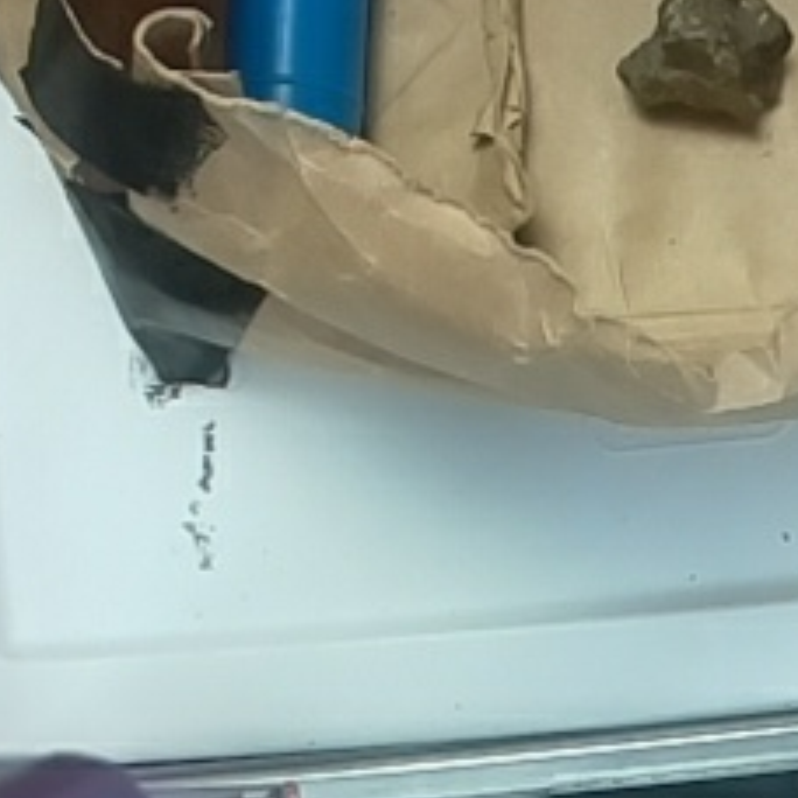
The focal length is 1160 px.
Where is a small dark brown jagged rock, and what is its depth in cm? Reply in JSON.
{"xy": [712, 43], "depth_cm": 26.8}
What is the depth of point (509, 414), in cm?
28.2
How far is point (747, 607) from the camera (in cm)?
27.8
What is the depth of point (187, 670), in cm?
28.1
